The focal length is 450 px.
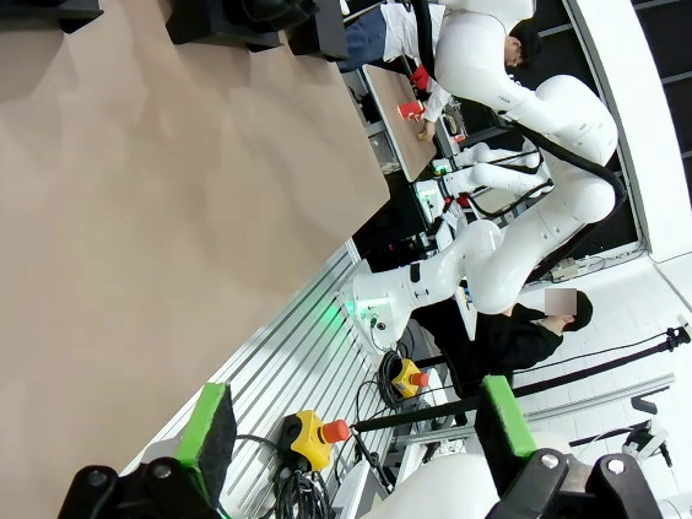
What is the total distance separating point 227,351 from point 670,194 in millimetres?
4268

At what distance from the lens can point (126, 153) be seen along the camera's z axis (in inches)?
16.11

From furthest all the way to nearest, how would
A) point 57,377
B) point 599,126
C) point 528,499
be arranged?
1. point 599,126
2. point 57,377
3. point 528,499

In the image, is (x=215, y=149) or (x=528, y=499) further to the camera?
(x=215, y=149)

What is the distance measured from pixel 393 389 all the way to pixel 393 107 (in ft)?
5.064

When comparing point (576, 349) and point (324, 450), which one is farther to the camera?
point (576, 349)

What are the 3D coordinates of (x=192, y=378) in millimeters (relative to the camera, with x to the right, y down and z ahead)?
(-151, 116, 406)

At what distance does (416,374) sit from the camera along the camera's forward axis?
1148 mm

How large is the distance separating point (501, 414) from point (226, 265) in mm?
434

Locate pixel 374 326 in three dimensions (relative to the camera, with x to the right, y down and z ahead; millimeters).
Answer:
(71, 166, 1086)

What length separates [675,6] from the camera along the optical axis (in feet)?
9.065

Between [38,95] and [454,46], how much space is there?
0.487 meters

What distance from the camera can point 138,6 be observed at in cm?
46.5

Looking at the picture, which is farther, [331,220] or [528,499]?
[331,220]

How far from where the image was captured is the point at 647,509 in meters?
0.070

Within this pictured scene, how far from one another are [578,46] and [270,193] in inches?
160.47

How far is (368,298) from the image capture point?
3.564 ft

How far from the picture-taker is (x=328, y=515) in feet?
2.261

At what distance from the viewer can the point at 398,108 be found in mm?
2247

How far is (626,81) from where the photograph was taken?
125.61 inches

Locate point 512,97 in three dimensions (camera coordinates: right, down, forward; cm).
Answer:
(23.1, -22.7, 56.4)

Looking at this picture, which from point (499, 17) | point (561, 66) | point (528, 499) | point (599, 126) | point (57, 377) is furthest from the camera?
point (561, 66)

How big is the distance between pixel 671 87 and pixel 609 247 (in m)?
1.707
